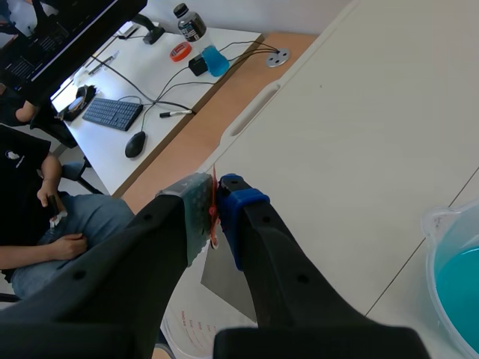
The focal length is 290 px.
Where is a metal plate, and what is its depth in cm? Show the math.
Location: (275, 60)
Opposite edges: (266, 65), (289, 50)
Apparent span = √((289 − 266)² + (65 − 50)²) = 27 px
True span ≈ 7.5 cm
Distance from the camera = focal length × true span ÷ apparent span = 290 × 7.5 ÷ 27 = 80.6 cm
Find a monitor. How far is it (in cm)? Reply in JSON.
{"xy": [49, 37], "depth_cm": 103.3}
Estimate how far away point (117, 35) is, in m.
1.579
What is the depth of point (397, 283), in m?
0.230
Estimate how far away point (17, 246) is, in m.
1.052
